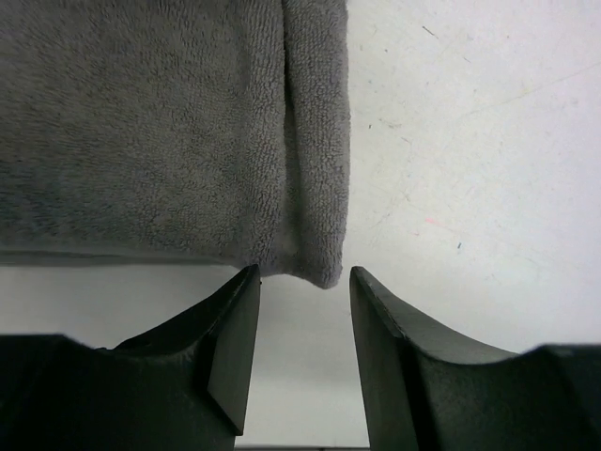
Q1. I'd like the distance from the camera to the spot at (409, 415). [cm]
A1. 6.5

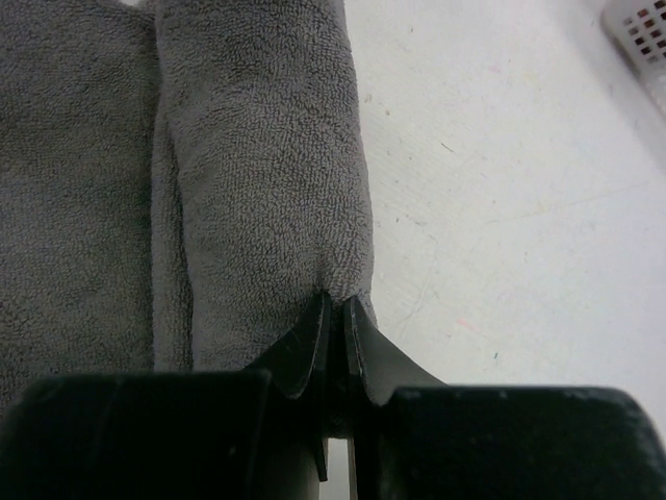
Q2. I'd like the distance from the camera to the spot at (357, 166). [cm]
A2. 16.3

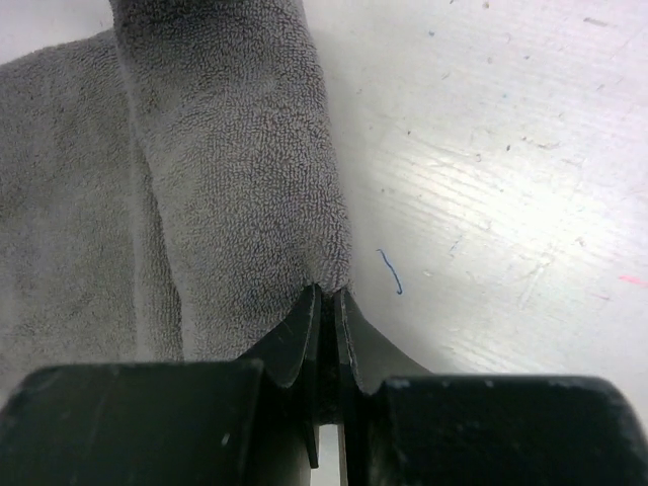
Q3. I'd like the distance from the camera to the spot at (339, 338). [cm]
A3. 9.5

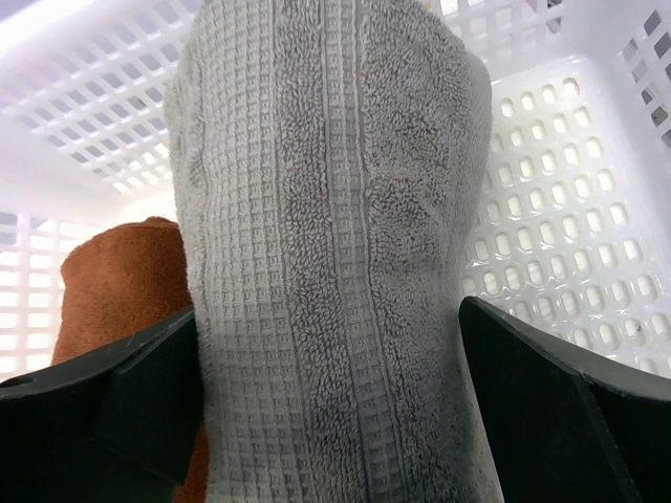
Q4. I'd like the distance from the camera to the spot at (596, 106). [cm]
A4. 18.3

